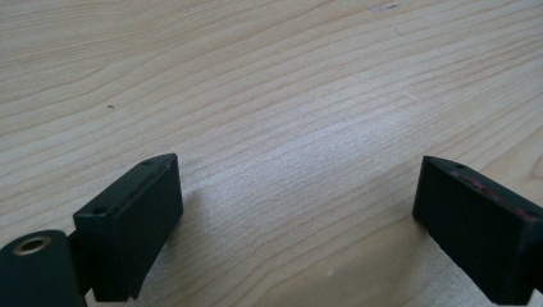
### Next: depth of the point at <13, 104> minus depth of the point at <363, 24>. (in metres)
-0.025 meters.

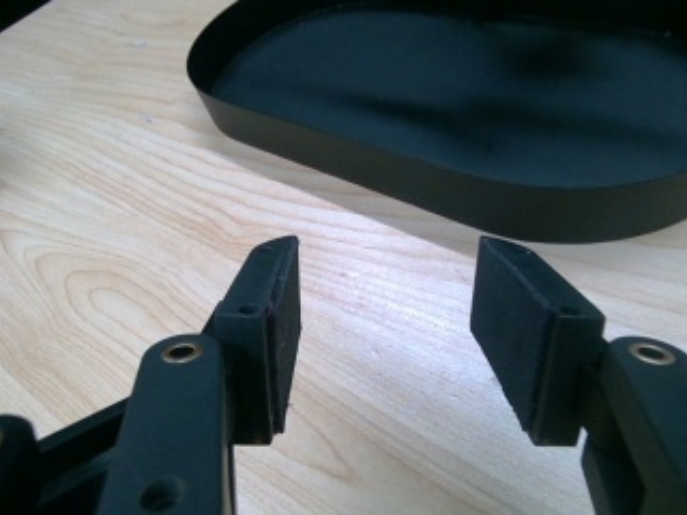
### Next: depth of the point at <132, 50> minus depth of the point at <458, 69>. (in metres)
0.132 meters.

